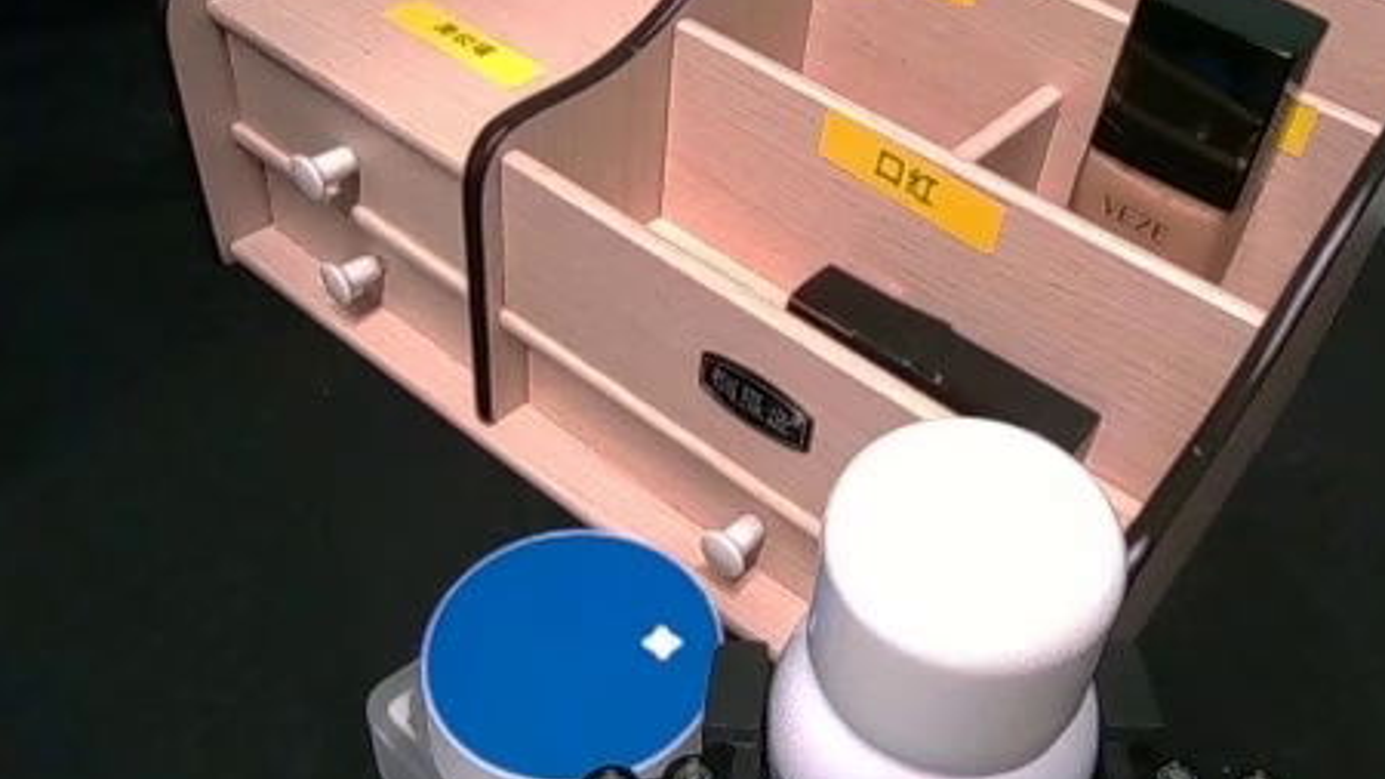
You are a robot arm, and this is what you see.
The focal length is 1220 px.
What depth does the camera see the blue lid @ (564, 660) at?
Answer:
Its depth is about 21.7 centimeters.
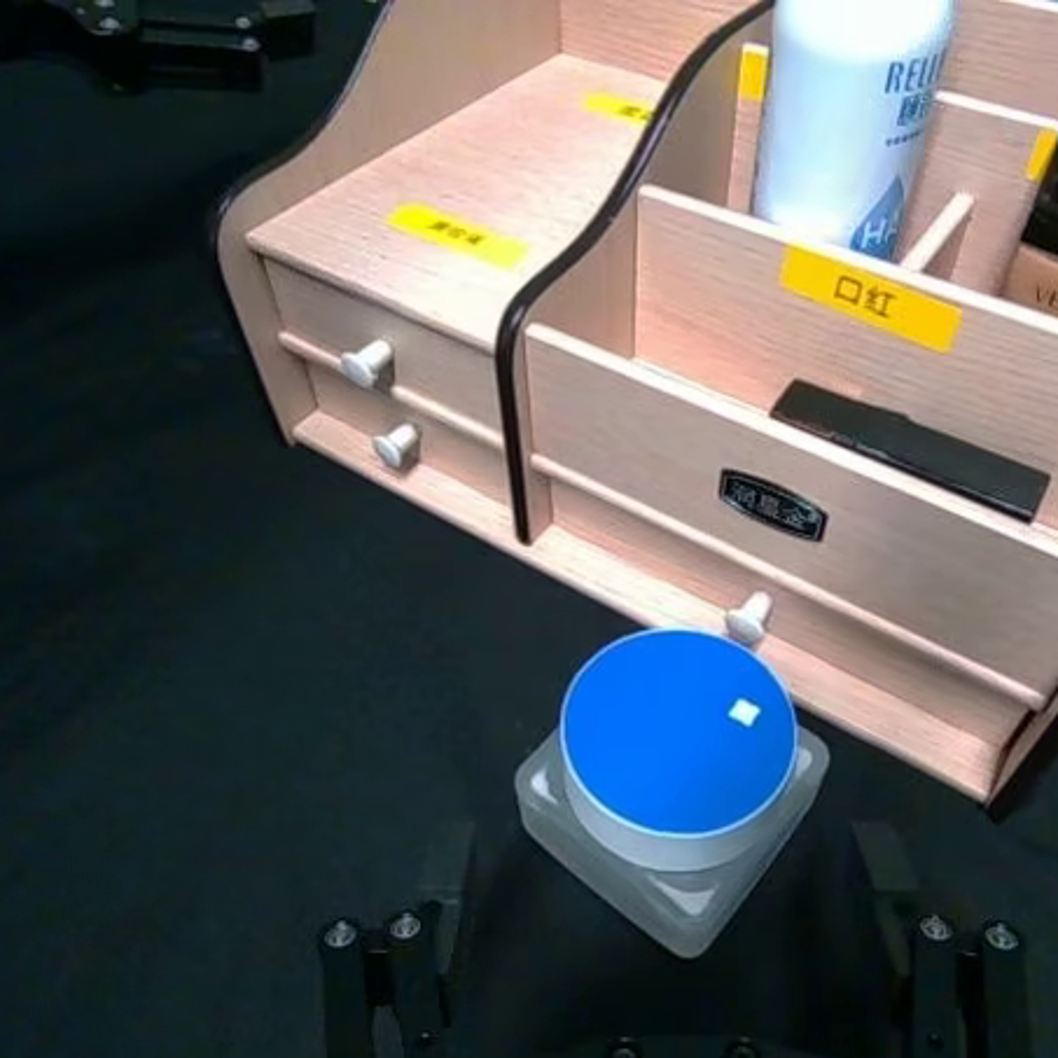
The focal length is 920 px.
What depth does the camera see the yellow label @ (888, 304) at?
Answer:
Its depth is about 24.1 centimeters.
